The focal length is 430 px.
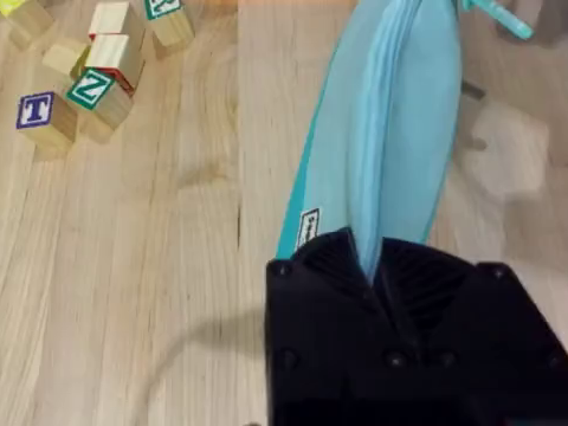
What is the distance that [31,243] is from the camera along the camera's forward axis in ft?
1.02

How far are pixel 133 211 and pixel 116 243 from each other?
0.03 m

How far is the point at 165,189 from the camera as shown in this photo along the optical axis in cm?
30.9

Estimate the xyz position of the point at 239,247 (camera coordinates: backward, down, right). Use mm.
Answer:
(-287, 23, -30)

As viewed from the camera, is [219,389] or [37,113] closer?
[219,389]

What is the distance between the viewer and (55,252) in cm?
30.6

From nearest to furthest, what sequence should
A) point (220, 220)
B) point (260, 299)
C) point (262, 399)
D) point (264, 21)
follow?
point (262, 399) → point (260, 299) → point (220, 220) → point (264, 21)

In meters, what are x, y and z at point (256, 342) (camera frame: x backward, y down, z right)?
(-0.265, 0.080, -0.017)

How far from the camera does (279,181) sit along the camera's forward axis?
0.30m

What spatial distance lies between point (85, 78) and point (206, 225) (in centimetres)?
14.5

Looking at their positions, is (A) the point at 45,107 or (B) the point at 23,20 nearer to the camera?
(A) the point at 45,107

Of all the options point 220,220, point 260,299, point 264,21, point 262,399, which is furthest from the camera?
point 264,21

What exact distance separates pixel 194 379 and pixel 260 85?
21.2cm

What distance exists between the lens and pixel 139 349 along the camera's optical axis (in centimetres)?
27.4

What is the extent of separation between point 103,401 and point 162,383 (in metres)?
0.04

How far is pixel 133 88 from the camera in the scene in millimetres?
337

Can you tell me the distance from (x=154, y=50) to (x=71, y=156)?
11.1cm

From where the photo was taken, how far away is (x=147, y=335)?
0.905 feet

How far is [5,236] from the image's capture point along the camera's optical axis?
1.039 feet

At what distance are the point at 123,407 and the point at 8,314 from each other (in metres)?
0.11

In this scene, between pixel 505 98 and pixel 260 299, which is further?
pixel 505 98

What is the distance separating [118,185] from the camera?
316 mm

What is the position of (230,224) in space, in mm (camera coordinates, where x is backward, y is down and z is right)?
(-293, 8, -37)
